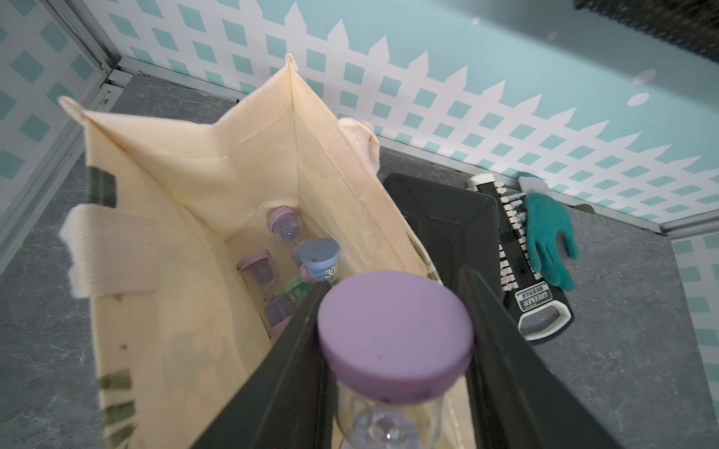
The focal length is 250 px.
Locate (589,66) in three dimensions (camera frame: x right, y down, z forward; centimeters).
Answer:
(30.0, -18.6, 32.1)

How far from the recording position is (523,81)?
0.351 m

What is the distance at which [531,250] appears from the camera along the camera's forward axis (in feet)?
1.438

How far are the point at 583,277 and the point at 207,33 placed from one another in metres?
0.748

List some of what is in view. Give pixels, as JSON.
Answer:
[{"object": "lilac hourglass", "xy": [257, 268]}, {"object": "blue-capped hourglass", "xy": [317, 258]}]

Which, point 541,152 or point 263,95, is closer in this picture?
point 263,95

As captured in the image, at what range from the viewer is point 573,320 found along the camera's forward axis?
438 millimetres

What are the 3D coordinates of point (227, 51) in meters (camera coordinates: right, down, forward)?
(-0.193, -0.238, 0.378)

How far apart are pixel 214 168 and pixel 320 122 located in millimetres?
86

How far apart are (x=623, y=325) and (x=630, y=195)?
0.241 metres

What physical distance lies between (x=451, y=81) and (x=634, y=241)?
55.6 cm

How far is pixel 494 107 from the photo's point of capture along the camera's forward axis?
1.288 ft

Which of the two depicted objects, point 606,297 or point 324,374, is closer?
point 324,374

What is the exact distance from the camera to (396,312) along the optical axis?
78mm

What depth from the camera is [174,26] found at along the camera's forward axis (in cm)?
36.0

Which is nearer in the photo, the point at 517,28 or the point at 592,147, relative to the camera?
the point at 517,28

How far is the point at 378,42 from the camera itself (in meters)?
0.334

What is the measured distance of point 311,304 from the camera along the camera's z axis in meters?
0.081
